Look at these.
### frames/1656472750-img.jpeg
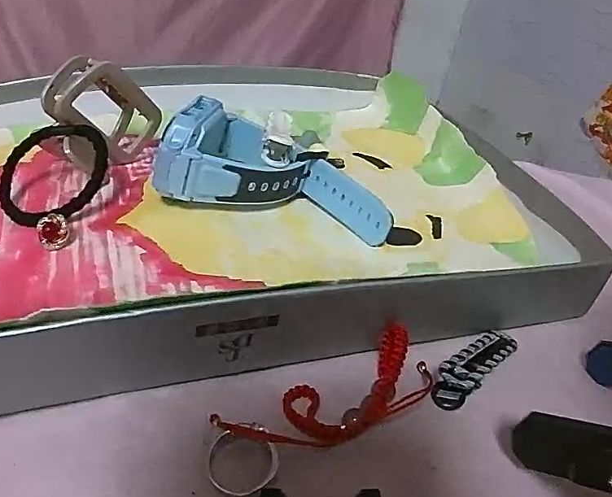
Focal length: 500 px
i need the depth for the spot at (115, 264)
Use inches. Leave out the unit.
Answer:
7.3
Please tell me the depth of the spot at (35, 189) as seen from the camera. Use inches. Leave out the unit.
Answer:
8.9
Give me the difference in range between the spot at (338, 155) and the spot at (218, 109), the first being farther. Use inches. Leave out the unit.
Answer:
3.1
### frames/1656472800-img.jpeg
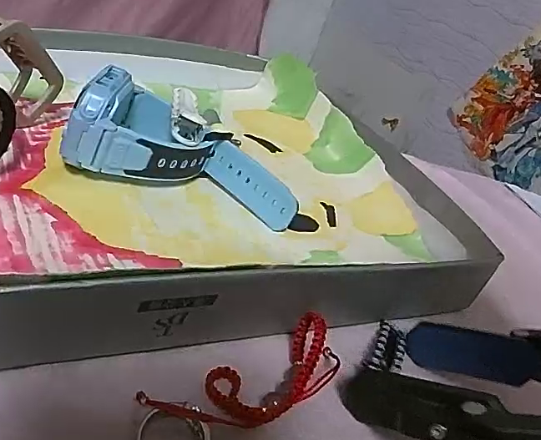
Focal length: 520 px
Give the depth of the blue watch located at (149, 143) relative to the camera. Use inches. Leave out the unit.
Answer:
8.3
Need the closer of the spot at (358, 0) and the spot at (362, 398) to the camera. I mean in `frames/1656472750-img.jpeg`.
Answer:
spot at (362, 398)
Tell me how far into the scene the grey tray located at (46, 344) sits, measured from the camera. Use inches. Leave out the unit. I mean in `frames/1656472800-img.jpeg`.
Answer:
4.9
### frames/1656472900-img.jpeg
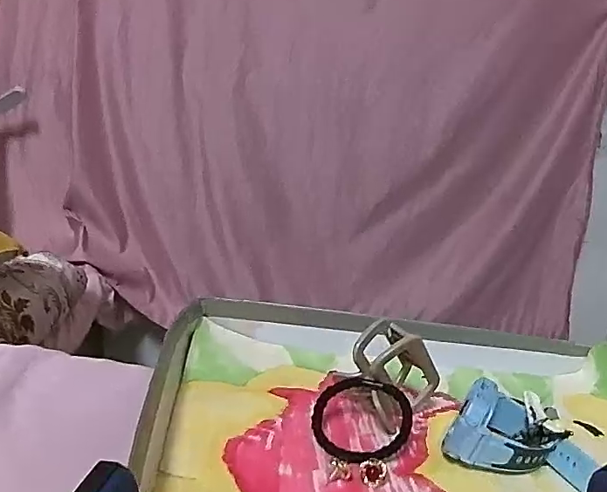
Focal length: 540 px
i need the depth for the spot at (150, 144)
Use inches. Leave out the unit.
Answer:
48.4
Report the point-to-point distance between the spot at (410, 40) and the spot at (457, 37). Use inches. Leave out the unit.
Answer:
4.4
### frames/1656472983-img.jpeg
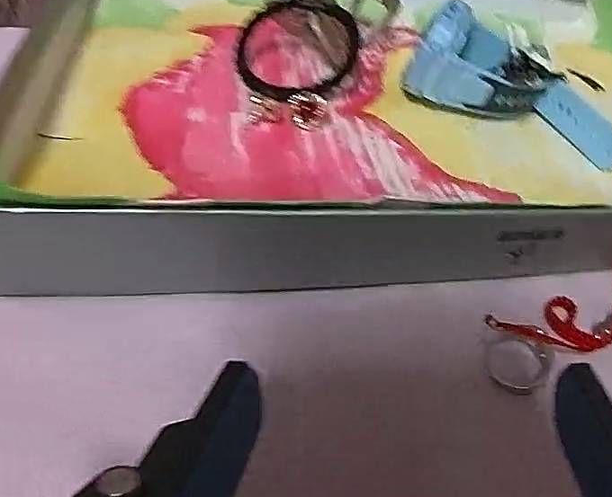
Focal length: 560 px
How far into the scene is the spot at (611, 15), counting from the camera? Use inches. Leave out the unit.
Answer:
12.8
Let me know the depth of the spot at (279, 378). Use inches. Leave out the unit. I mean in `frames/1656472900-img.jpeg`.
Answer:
14.0
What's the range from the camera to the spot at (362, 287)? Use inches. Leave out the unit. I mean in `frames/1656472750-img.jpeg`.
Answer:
5.6
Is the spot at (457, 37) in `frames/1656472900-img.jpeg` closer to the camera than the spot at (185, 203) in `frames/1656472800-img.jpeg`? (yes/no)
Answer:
No.
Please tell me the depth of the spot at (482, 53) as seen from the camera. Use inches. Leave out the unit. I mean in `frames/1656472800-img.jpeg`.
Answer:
39.7
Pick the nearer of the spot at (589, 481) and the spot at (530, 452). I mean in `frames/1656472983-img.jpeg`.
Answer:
spot at (589, 481)
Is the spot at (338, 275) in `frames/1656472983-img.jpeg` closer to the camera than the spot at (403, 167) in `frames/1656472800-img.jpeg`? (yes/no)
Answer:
Yes.
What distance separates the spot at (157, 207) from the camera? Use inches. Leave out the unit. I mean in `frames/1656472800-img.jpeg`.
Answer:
8.6
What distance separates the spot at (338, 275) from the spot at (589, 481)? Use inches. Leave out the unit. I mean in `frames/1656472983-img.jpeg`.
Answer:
3.7
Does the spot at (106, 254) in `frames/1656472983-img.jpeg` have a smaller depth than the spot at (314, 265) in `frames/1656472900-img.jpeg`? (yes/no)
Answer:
Yes.
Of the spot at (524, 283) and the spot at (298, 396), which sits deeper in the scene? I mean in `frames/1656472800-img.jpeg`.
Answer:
spot at (524, 283)
